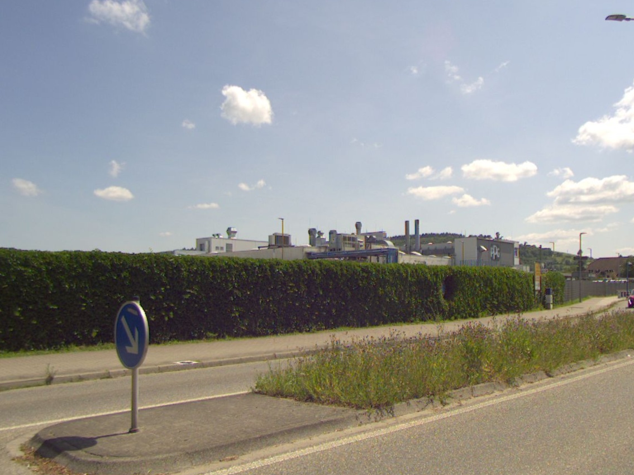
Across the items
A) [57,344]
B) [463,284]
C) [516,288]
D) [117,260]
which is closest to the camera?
[57,344]

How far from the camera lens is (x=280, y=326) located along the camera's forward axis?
17614 millimetres

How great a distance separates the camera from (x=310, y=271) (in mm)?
18574

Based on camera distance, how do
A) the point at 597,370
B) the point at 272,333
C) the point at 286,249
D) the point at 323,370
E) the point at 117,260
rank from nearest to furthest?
the point at 323,370, the point at 597,370, the point at 117,260, the point at 272,333, the point at 286,249

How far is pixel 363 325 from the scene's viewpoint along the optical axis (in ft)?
65.1

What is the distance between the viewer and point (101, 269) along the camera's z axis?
45.4 feet

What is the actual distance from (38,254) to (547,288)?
1302 inches

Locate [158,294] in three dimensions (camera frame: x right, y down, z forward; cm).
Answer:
(-427, 148, 1482)

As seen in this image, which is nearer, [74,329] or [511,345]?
[511,345]

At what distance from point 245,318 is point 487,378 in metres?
10.1

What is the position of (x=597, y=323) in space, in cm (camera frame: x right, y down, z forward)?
(637, 188, 1232)

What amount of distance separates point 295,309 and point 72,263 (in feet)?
23.8

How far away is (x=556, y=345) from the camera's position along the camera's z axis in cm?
1011

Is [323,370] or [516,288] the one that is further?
[516,288]

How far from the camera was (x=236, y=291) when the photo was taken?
16408mm

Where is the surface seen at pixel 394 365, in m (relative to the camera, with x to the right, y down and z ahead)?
(1.03, 1.64, 7.22)

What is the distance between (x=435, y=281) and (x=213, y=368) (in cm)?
1566

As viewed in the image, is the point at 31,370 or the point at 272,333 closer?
the point at 31,370

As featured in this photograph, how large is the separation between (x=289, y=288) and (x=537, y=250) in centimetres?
2573

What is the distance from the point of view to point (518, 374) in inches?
327

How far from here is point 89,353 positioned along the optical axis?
12.1m

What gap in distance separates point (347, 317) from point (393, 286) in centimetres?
293

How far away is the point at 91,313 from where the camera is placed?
13.7m
